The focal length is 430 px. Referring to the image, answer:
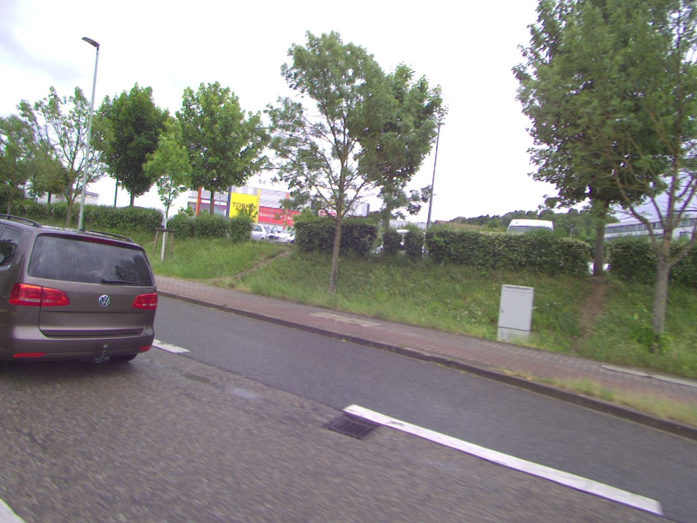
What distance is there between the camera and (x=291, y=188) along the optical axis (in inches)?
564

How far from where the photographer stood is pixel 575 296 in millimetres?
13221

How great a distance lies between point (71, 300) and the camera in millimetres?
3947

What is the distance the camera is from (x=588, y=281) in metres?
13.6

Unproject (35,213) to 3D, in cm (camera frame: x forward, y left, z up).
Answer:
(3264, 2374, 352)

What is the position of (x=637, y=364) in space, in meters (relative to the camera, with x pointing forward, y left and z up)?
(9.13, -6.16, -2.11)

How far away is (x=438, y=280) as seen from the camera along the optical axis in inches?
602

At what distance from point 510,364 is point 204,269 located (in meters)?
14.0

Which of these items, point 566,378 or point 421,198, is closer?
point 566,378

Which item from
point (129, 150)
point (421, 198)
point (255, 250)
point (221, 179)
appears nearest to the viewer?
point (421, 198)

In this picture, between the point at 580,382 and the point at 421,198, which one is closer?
the point at 580,382

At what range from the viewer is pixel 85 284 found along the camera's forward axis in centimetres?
399

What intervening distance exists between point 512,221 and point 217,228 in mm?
14368

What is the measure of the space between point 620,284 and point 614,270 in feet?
1.76

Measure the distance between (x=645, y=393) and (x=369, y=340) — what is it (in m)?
4.54

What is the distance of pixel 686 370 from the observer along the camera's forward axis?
8.74 meters

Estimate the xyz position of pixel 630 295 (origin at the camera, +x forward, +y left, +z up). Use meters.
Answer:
(12.35, -8.10, -0.94)

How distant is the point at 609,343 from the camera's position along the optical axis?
33.6 feet

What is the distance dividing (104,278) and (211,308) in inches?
235

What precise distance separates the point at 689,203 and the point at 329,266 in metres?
11.6

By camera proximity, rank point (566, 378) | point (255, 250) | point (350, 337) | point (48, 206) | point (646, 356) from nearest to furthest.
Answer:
point (566, 378) < point (350, 337) < point (646, 356) < point (255, 250) < point (48, 206)

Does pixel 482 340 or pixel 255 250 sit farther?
pixel 255 250

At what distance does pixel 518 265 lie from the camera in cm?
1471
